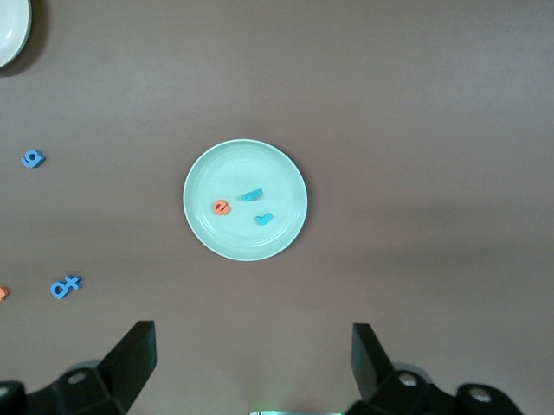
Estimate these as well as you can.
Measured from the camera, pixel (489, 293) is 56.6 centimeters away.
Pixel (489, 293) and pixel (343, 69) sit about 44.5 centimeters from each other.
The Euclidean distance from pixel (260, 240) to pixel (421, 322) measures 31.8 centimeters.
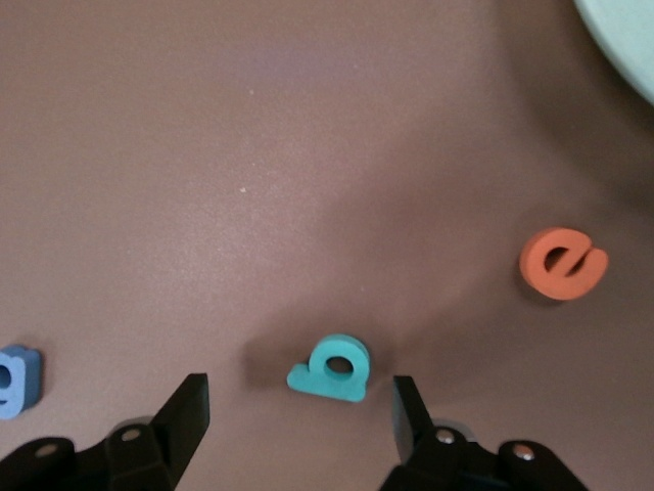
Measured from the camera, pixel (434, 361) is 15.8 centimeters away.
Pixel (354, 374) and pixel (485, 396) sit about 5.4 centimeters from each other.
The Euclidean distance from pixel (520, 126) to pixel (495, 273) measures 5.5 centimeters.
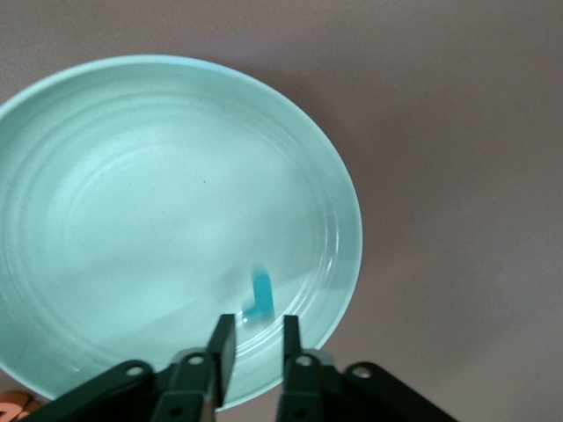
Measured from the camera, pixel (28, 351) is 17.6 centimeters away.
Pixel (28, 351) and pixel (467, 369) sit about 30.6 centimeters from each other.
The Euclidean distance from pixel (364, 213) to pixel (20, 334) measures 20.0 centimeters.
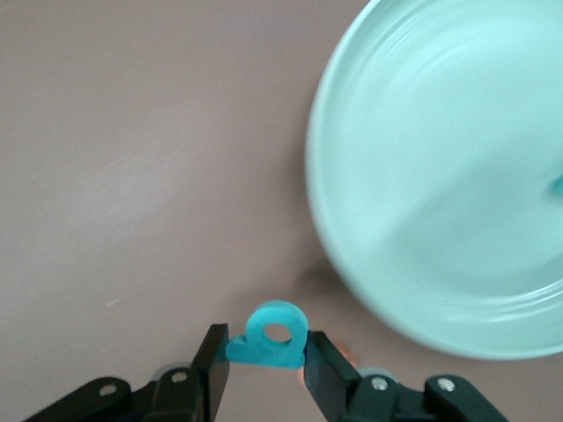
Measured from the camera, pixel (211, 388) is 12.9 centimeters away.
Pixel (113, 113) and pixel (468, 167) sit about 18.6 centimeters from each other.
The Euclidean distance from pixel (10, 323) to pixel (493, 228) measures 27.0 centimeters.
